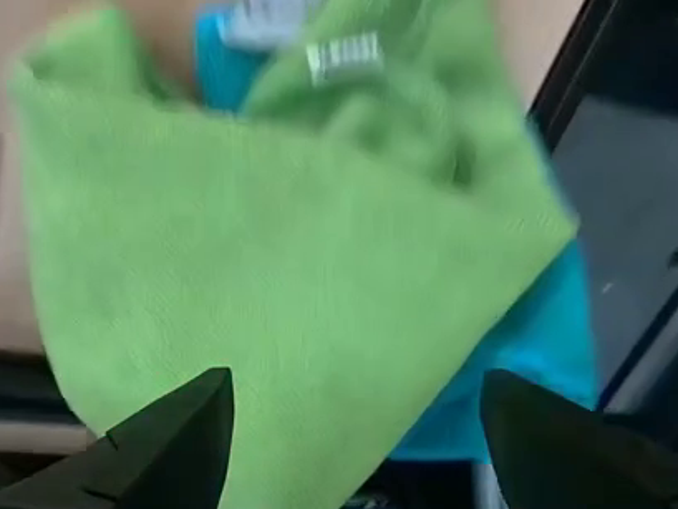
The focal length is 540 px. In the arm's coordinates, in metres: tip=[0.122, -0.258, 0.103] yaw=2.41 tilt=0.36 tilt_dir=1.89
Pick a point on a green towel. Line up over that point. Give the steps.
Green towel: at (302, 242)
Spot straight below the gripper: (300, 291)
Offset right in the image ≈ 0.002 m
Offset up in the image ≈ 0.011 m
Image right, in the arm's axes = (cos(yaw), sin(yaw)) = (cos(2.41), sin(2.41)) = (-0.744, 0.668)
Image up, in the arm's axes = (-sin(yaw), cos(yaw)) = (-0.668, -0.744)
Move = offset right · image right + offset up · image up = 0.002 · (-0.744, 0.668) + 0.011 · (-0.668, -0.744) = (-0.009, -0.007) m
Target = tip + move = (0.122, -0.258) + (-0.009, -0.007) = (0.113, -0.265) m
Distance to move = √((-0.009)² + (-0.007)²) = 0.011 m
Already lined up (within 0.02 m)? 0.011 < 0.02, so yes
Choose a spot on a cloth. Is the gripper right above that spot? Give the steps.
Cloth: at (537, 345)
Spot straight below the gripper: (300, 291)
Offset right in the image ≈ 0.089 m
Offset up in the image ≈ -0.040 m
Image right, in the arm's axes = (cos(yaw), sin(yaw)) = (cos(2.41), sin(2.41)) = (-0.744, 0.668)
Image up, in the arm's axes = (-sin(yaw), cos(yaw)) = (-0.668, -0.744)
Move = offset right · image right + offset up · image up = 0.089 · (-0.744, 0.668) + (-0.040) · (-0.668, -0.744) = (-0.039, 0.089) m
Target = tip + move = (0.122, -0.258) + (-0.039, 0.089) = (0.083, -0.169) m
Distance to move = √((-0.039)² + 0.089²) = 0.097 m
Lined up (within 0.02 m)? 0.097 ≥ 0.02, so no
